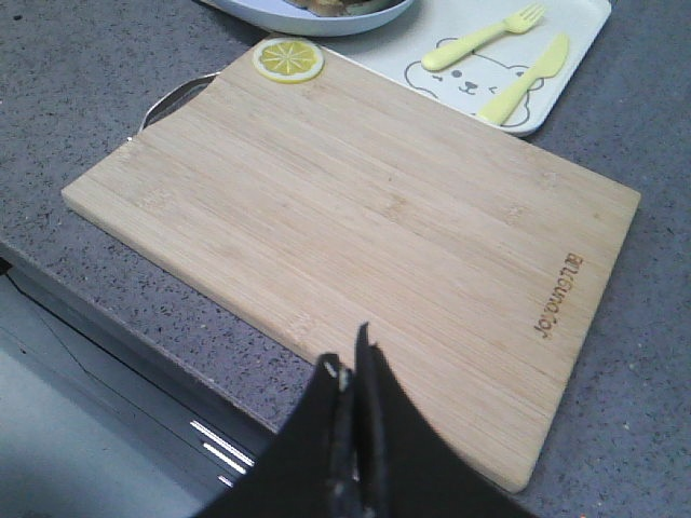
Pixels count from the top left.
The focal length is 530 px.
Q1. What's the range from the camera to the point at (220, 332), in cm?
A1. 32.0 centimetres

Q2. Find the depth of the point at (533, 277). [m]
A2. 0.341 metres

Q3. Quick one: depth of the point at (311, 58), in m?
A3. 0.448 metres

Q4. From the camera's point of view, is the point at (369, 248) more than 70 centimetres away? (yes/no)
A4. No

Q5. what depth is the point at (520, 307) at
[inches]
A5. 12.9 inches

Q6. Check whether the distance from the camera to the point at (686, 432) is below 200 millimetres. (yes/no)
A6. No

